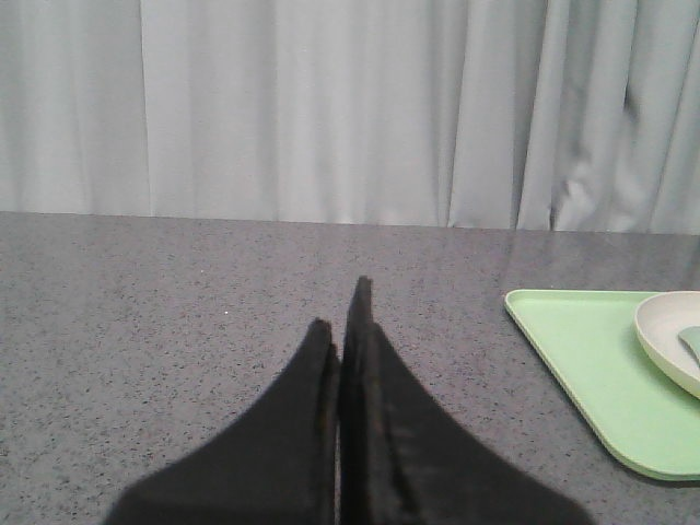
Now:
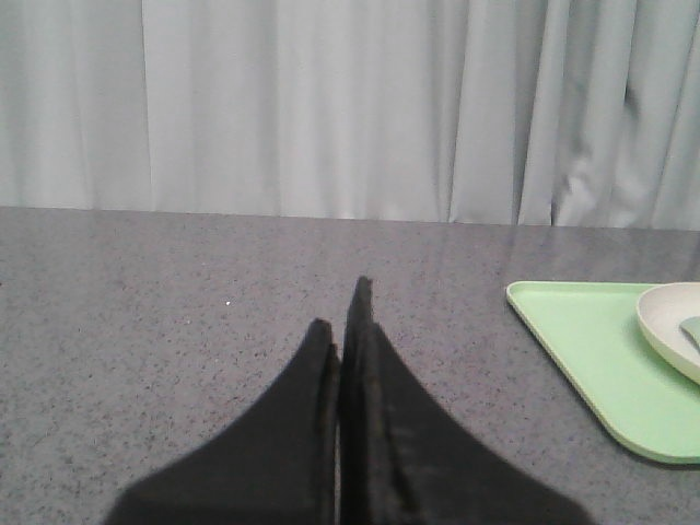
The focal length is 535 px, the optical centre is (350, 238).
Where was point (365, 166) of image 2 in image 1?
[364, 171]
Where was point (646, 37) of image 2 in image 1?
[647, 41]
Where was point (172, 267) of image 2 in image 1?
[170, 275]
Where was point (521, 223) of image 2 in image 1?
[520, 228]
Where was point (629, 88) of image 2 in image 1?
[629, 91]
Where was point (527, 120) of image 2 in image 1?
[527, 125]
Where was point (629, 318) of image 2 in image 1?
[627, 328]
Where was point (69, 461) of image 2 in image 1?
[66, 480]
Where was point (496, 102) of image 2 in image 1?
[495, 106]
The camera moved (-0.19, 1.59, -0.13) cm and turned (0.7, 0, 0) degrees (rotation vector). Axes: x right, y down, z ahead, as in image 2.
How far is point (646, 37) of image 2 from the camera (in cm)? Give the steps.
In image 1: (647, 41)
Lens distortion: small
With the camera's turn undone = (647, 41) rotated by (-0.7, 0, 0) degrees = (646, 48)
Parallax in y = 48 - 37 = 11 px
Pixels from centre = 48 - 238 = -190 px
Depth = (focal length × move down - pixels from centre × move ahead) / parallax = (535 × 1.59 - (-190) × (-0.13)) / 11 = (850.65 - 24.7) / 11 = 825.95 / 11 = 75.1 cm
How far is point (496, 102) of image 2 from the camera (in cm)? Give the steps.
In image 1: (495, 106)
Lens distortion: small
With the camera's turn undone = (495, 106) rotated by (-0.7, 0, 0) degrees = (495, 113)
Parallax in y = 113 - 102 = 11 px
Pixels from centre = 113 - 238 = -125 px
Depth = (focal length × move down - pixels from centre × move ahead) / parallax = (535 × 1.59 - (-125) × (-0.13)) / 11 = (850.65 - 16.25) / 11 = 834.4 / 11 = 75.9 cm
